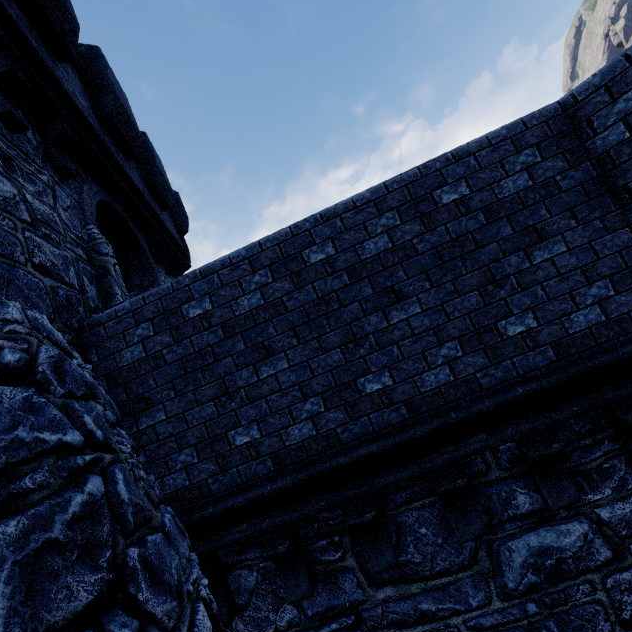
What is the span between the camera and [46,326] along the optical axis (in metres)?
2.79

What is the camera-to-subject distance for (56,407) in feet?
7.21

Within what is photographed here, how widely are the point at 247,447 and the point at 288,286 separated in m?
1.79

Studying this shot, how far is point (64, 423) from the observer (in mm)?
2087

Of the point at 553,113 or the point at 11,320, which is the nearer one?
the point at 11,320

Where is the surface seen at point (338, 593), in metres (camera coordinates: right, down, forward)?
(0.26, 3.17, 3.66)

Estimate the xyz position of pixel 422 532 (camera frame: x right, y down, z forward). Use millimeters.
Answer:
(1199, 2432, 3592)

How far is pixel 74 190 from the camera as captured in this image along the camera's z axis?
5300 millimetres

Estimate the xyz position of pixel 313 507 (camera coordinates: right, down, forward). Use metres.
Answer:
(-0.02, 2.01, 3.36)

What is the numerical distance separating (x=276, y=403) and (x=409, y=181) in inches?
109

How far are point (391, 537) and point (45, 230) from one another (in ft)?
18.1

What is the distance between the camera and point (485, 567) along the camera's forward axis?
3.48 meters

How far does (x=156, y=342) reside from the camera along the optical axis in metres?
3.67

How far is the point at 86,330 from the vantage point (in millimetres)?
3797

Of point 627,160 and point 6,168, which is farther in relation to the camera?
point 6,168

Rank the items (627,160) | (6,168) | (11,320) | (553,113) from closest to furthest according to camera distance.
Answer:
(11,320)
(627,160)
(553,113)
(6,168)

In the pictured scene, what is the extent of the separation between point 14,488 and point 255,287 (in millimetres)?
2418

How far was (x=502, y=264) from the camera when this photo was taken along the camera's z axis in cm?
324

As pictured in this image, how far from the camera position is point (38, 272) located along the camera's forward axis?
11.4 ft

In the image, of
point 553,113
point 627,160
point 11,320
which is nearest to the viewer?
point 11,320

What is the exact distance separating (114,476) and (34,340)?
4.21ft

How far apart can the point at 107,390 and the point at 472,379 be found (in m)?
4.01

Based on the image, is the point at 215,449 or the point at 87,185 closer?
the point at 215,449
